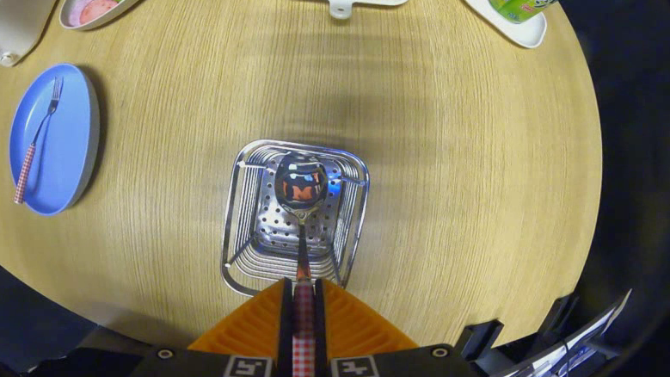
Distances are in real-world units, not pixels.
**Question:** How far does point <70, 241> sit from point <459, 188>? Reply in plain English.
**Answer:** The straight-line distance between point <459, 188> and point <70, 241> is 0.466 m.

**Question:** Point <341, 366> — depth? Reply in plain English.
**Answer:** The z-distance from the camera to point <341, 366> is 0.067 m.

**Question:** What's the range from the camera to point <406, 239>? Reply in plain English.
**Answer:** Judging by eye, point <406, 239> is 0.257 m from the camera.

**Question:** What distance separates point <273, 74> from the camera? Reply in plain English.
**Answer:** The camera's distance to point <273, 74> comes out to 0.239 m.

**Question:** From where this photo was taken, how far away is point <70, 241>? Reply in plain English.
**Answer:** Point <70, 241> sits 0.235 m from the camera.

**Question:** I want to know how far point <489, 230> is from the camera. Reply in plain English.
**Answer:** In this image, the depth of point <489, 230> is roughly 0.263 m.

